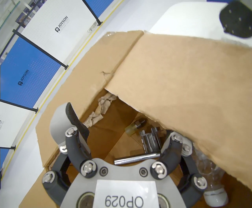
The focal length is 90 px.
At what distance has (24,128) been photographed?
94.34 inches

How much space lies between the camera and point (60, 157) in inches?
2.74

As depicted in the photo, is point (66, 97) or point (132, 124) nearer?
point (66, 97)

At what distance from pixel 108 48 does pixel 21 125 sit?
3.47 m

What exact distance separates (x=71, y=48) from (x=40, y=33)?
64.9 centimetres

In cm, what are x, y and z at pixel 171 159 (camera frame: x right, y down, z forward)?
(3.4, 3.7, 6.4)

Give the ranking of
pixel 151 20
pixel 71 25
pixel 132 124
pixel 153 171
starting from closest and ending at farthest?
pixel 153 171 → pixel 132 124 → pixel 151 20 → pixel 71 25

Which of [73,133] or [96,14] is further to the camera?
[96,14]

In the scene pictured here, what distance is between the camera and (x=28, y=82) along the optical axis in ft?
6.73

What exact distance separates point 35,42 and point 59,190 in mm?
2823

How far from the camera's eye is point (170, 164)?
0.06m

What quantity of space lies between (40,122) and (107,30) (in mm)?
2544

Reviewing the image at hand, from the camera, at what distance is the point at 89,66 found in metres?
0.20

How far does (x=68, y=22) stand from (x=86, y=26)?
0.43 meters

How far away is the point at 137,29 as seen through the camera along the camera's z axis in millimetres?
1546

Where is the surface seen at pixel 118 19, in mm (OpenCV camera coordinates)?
(-74, -1959, 2015)

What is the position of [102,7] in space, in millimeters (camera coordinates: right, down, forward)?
(-498, -2479, 2201)

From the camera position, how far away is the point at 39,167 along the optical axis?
1548 mm

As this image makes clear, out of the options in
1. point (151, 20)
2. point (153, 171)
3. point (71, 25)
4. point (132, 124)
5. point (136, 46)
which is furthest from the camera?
point (71, 25)

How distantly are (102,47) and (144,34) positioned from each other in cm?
9.4

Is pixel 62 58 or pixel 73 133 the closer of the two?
pixel 73 133

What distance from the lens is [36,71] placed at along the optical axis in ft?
6.74

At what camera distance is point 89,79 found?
18.4 cm
